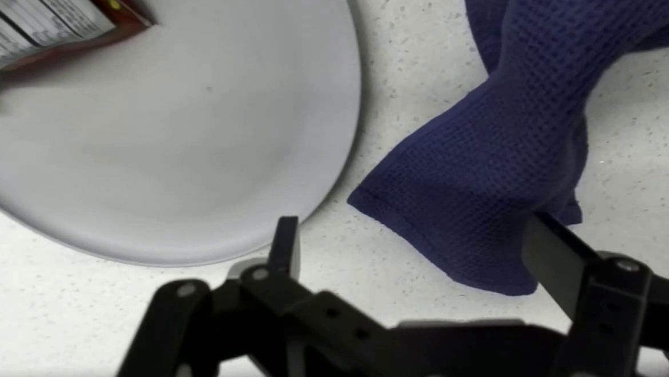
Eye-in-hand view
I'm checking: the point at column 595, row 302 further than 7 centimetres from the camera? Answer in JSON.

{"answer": true}

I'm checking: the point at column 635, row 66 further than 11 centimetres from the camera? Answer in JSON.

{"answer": true}

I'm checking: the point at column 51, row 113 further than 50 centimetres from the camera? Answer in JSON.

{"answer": false}

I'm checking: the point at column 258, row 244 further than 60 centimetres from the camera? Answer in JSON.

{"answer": false}

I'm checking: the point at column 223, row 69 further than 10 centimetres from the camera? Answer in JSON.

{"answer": true}

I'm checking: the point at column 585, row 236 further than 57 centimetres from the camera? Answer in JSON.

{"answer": false}

